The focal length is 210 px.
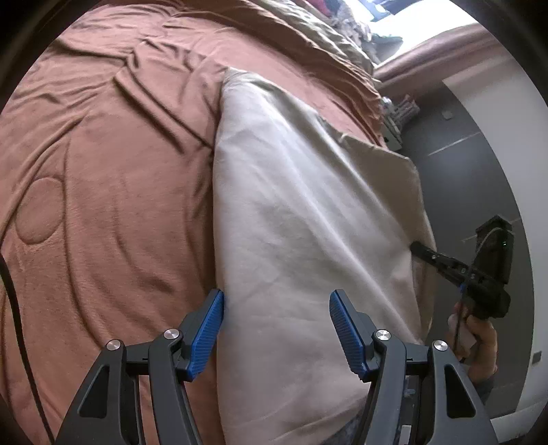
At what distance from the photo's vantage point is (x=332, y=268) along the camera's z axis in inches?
6.53

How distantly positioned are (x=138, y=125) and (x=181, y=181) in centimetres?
7.5

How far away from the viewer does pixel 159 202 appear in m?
0.15

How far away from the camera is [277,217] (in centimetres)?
15.2

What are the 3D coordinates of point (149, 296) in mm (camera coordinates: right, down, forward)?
(-86, 41, 121)

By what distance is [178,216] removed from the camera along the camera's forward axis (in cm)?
15.7

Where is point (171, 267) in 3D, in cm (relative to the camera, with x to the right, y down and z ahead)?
(-7.6, 2.3, 13.9)

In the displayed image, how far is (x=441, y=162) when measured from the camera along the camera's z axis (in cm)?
117.0

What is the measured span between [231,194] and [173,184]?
0.06 m

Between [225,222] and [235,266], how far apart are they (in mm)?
33

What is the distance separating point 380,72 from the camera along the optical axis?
1.08 metres

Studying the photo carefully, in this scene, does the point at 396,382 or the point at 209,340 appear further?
the point at 209,340

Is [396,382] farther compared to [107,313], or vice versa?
[107,313]

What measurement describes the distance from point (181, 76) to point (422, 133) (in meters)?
1.86

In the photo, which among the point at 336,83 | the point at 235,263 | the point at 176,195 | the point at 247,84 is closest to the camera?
the point at 235,263

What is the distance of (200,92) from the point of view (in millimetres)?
207

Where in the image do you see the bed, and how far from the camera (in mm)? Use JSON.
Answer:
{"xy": [103, 171], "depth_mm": 113}

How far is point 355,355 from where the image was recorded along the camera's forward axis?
7.2cm
